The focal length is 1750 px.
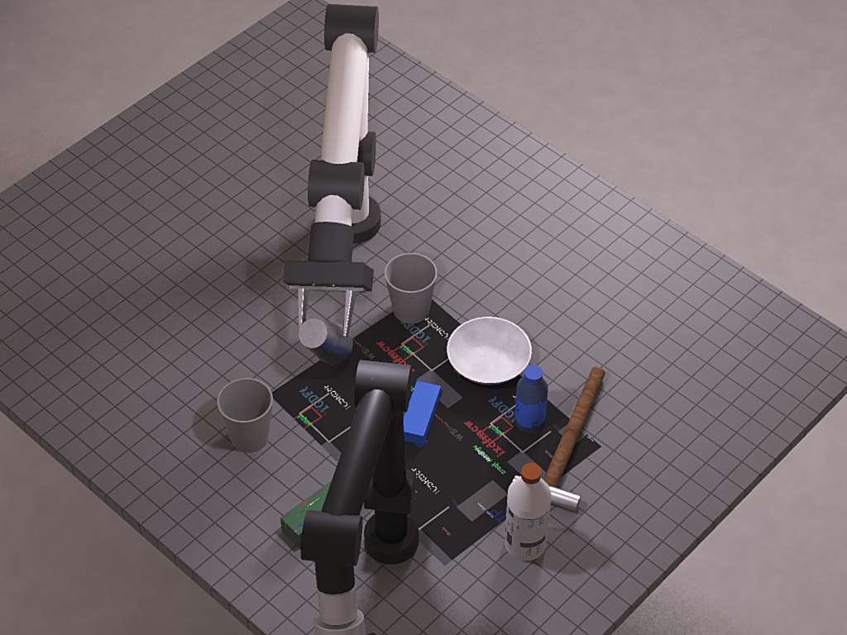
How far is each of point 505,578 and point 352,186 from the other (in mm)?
676

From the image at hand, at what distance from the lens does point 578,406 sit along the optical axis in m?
2.922

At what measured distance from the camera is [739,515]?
3703 mm

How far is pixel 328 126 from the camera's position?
289.0 cm

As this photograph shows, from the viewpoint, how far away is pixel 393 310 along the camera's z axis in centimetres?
307.4

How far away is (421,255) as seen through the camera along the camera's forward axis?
3035mm

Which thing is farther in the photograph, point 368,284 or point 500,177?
point 500,177

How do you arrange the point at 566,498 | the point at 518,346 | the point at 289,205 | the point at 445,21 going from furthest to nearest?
the point at 445,21 > the point at 289,205 > the point at 518,346 > the point at 566,498

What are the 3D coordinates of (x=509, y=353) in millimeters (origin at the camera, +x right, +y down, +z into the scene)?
(148, 62, 3019)

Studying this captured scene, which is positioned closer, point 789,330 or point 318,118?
point 789,330

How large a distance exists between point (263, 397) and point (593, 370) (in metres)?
0.562

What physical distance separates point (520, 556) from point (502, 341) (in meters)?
0.435

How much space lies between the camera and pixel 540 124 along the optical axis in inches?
175.45

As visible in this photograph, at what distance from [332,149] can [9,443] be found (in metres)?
1.338

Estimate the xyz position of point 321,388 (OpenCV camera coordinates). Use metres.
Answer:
(-0.174, 0.121, 2.977)

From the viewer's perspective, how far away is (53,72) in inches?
180.40

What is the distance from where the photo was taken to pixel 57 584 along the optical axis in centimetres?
359.7
